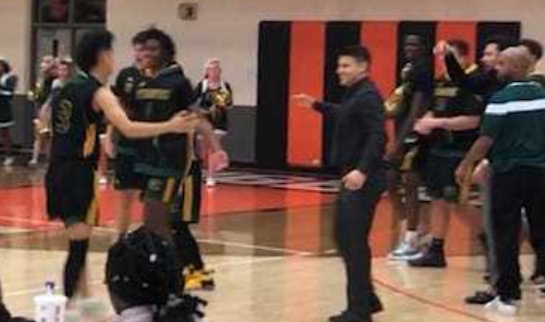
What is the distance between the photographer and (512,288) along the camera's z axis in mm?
8451

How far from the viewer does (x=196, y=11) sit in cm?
1986

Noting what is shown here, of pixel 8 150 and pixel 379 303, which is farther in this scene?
pixel 8 150

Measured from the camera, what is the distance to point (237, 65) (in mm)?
19527

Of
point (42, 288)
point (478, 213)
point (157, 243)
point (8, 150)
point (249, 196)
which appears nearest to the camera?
point (157, 243)

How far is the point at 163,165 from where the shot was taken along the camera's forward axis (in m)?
8.45

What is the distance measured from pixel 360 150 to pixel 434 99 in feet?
7.15

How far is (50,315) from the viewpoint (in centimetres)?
402

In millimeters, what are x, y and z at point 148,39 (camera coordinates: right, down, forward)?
(-806, -791, 8300)

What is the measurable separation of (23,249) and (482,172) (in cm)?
390

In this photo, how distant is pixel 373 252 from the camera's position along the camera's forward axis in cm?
1128

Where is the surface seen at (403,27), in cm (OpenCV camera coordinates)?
(182, -186, 1783)

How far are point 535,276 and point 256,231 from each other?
139 inches

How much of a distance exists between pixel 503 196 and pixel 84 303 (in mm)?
2799

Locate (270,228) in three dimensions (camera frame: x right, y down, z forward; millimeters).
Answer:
(-23, 672, 12739)

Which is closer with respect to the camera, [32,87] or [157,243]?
[157,243]

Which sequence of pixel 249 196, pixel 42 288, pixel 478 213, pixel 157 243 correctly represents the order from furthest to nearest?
1. pixel 249 196
2. pixel 478 213
3. pixel 42 288
4. pixel 157 243

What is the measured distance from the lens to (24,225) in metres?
12.2

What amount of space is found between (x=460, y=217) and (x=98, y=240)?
327 centimetres

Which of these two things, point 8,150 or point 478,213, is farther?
point 8,150

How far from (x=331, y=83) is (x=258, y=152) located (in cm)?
165

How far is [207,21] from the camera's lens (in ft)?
64.9

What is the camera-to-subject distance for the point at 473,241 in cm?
1205
